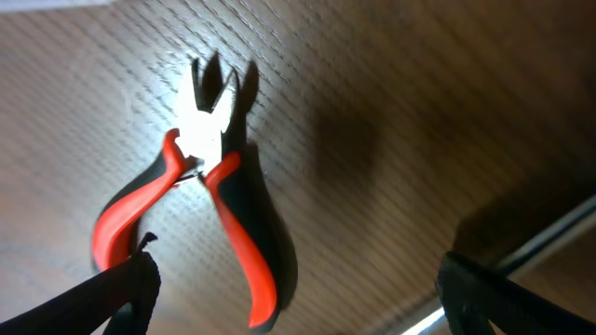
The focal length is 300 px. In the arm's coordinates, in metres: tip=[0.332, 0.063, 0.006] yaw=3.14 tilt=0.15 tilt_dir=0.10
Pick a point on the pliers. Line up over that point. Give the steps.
Pliers: at (199, 140)
Going straight down, the gripper lands at: (303, 236)
Offset right in the image ≈ -0.031 m
Offset up in the image ≈ 0.040 m
Image right, in the arm's axes = (cos(yaw), sin(yaw)) = (cos(3.14), sin(3.14)) = (-1.000, 0.002)
Image up, in the arm's axes = (-sin(yaw), cos(yaw)) = (-0.002, -1.000)
Move = offset right × image right + offset up × image up = -0.031 × (-1.000, 0.002) + 0.040 × (-0.002, -1.000) = (0.031, -0.040) m
New position = tip + move = (0.332, 0.063) + (0.031, -0.040) = (0.363, 0.023) m
Length of the move = √(0.031² + (-0.040)²) = 0.051 m
Already lined up (within 0.02 m)? 0.051 ≥ 0.02, so no
